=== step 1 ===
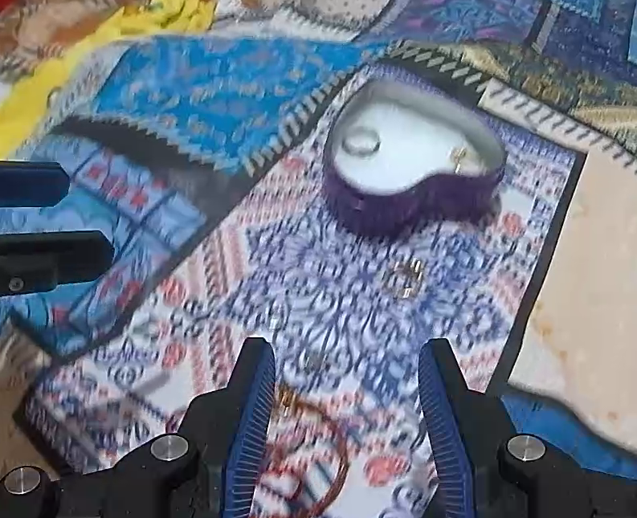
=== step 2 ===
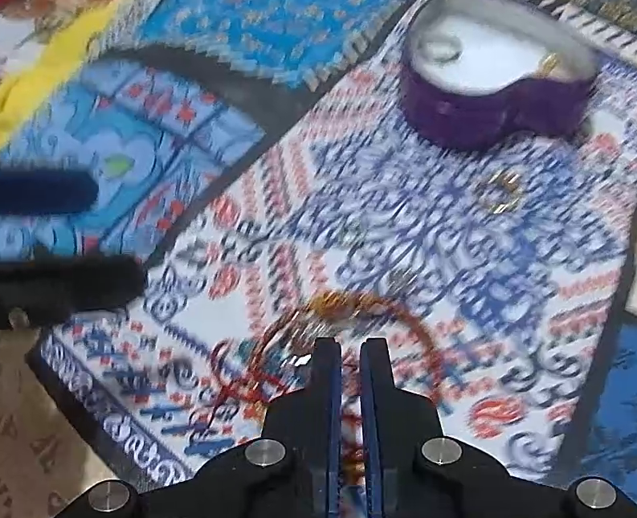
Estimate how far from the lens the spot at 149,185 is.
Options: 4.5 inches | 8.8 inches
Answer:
8.8 inches
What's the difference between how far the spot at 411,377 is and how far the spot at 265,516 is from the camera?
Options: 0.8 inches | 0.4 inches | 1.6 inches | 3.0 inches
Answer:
3.0 inches
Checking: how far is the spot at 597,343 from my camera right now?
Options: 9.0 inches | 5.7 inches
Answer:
5.7 inches
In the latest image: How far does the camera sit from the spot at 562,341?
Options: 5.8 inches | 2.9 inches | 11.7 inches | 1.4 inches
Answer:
5.8 inches
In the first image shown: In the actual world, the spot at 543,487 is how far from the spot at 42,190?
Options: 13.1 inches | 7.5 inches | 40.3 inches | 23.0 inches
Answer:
7.5 inches
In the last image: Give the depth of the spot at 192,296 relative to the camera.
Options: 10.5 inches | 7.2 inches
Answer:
7.2 inches
